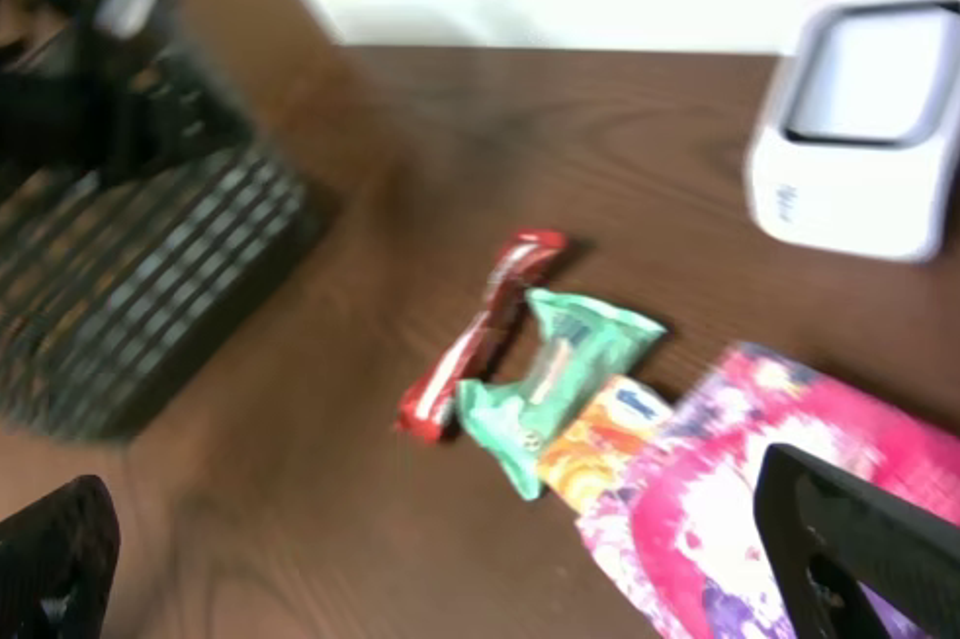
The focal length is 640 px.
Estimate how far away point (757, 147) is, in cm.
35.2
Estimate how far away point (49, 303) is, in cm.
51.8
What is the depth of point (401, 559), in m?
0.39
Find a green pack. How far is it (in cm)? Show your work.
Pixel: (595, 335)
Edges: (490, 450), (601, 304)
Size in pixels = √((601 - 490)² + (450 - 304)²) = 183 px
Actual size ≈ 11.1 cm
Distance from the camera = focal length × actual size / size in pixels = 640 × 11.1 / 183 = 38.8 cm
